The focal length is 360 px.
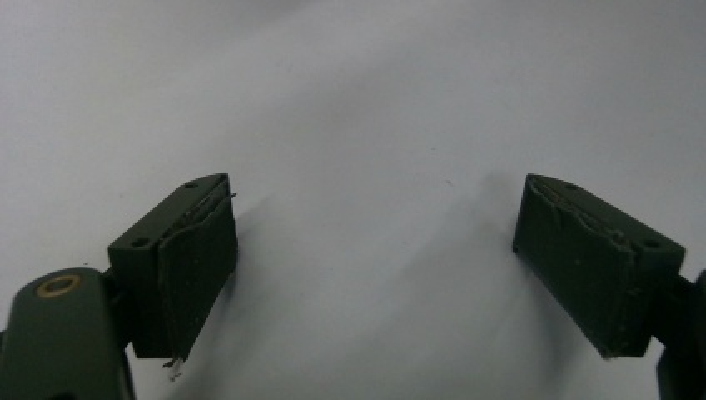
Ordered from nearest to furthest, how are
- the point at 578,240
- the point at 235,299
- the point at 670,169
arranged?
the point at 578,240 < the point at 235,299 < the point at 670,169

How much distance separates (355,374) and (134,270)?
5.7 centimetres

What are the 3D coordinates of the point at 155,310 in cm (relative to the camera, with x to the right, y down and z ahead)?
(-3.4, 1.9, 6.3)

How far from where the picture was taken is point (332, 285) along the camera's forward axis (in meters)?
0.099

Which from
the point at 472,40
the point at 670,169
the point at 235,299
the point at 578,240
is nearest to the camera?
the point at 578,240

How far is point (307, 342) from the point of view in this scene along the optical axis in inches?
3.65

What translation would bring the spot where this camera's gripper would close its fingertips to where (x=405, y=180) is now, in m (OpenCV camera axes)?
(0.007, -0.008, 0.002)

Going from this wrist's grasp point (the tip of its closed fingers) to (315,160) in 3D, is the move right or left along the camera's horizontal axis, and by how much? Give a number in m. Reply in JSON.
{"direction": "left", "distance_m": 0.022}

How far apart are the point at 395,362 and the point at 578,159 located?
8.8cm

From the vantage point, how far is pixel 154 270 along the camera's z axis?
0.061 metres

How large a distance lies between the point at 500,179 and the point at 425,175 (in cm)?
2.4

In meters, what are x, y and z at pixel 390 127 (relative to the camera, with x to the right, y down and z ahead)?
(0.013, -0.025, 0.123)

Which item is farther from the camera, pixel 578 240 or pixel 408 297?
pixel 408 297

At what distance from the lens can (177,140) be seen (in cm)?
11.9

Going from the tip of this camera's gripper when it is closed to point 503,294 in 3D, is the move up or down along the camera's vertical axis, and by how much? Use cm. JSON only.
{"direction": "down", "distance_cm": 2.4}

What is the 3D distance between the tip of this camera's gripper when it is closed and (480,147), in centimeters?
3.9

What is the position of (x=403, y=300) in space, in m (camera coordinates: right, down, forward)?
(0.014, 0.027, 0.098)

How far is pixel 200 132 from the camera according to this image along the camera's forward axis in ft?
0.396

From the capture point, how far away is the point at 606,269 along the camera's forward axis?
65mm

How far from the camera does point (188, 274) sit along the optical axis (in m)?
0.069

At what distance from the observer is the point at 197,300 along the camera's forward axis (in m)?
0.073

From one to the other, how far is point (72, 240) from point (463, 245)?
0.113 metres

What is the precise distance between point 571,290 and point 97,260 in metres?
0.121

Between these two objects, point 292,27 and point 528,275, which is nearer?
point 528,275

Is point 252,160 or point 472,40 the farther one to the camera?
point 472,40

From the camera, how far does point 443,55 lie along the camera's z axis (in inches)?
5.42

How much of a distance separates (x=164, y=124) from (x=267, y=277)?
66 millimetres
